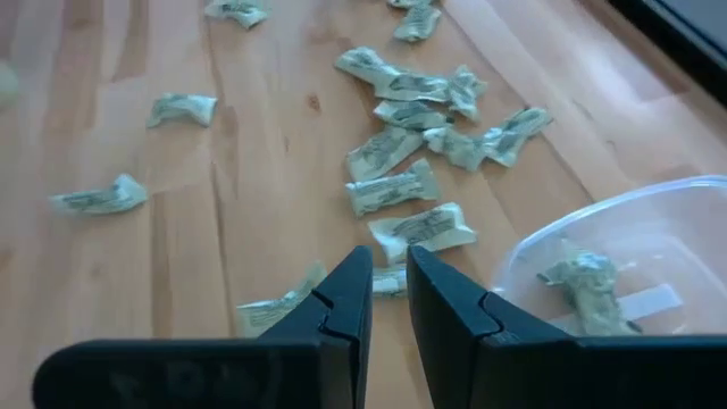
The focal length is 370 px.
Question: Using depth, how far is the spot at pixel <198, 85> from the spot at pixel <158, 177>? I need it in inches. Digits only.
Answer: 3.6

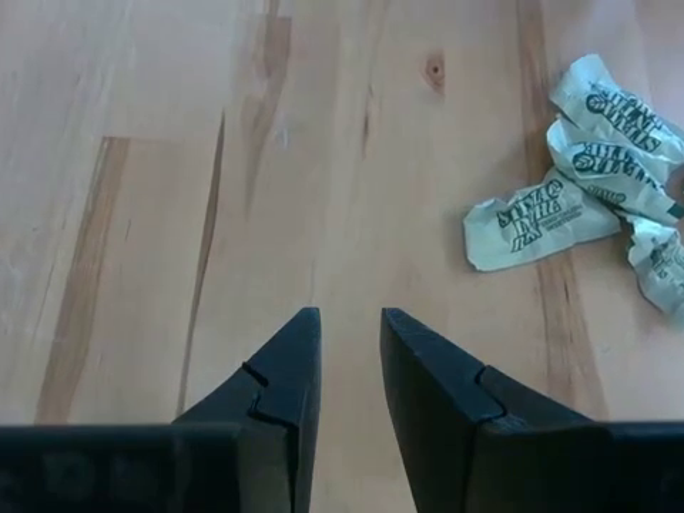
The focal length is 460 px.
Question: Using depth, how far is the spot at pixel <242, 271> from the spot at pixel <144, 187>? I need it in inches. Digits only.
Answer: 1.9

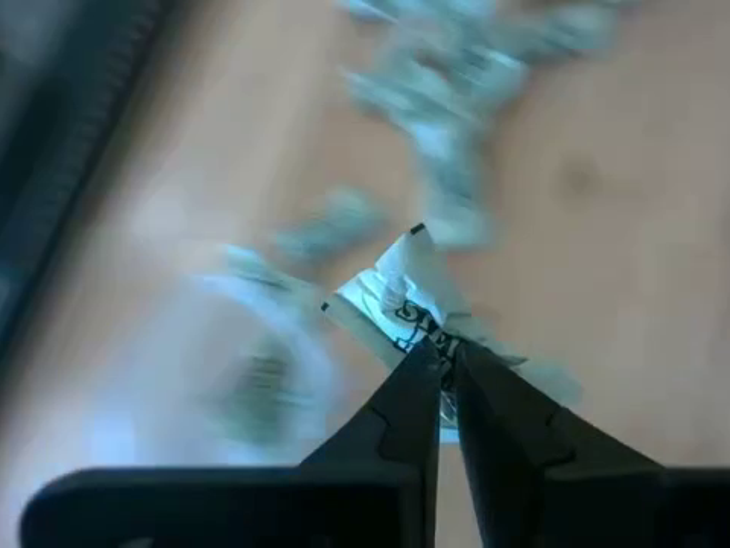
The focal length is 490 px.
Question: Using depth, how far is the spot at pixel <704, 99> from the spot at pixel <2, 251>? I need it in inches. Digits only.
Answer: 15.5

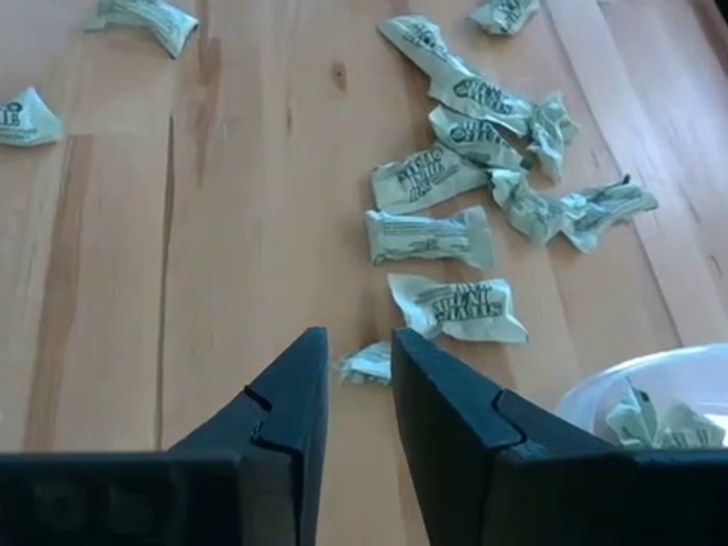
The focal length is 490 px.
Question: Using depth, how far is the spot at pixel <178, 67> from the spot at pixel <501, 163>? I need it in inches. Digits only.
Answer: 6.4

